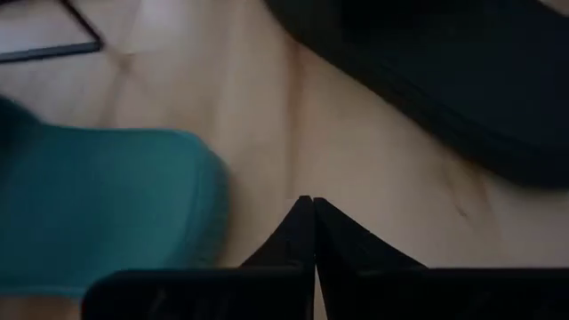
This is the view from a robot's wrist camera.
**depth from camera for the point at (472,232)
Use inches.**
5.0 in from the camera.

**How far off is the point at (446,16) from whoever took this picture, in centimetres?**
Maybe 18.1 cm.

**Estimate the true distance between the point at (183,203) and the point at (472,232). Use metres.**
0.133 m

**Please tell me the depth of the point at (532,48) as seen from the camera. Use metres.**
The depth is 0.161 m.

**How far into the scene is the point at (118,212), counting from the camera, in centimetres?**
The depth is 14.2 cm.

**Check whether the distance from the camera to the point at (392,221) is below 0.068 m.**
No

